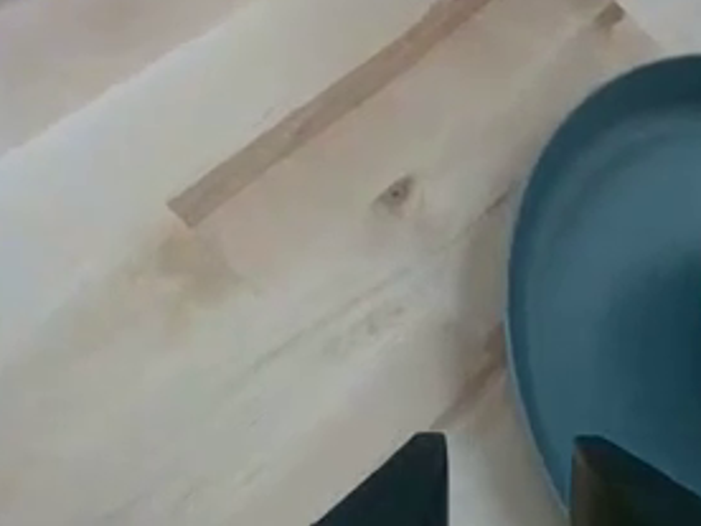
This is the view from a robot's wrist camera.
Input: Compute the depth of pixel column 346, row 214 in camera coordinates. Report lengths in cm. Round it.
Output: I'd estimate 30 centimeters.
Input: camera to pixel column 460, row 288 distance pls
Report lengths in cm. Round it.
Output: Depth: 30 centimeters.
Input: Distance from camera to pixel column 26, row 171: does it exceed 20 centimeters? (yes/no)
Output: yes
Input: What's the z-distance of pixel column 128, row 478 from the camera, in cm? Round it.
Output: The depth is 25 centimeters.
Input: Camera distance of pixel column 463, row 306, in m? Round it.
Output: That's 0.30 meters.
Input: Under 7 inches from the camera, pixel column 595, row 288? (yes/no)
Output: no
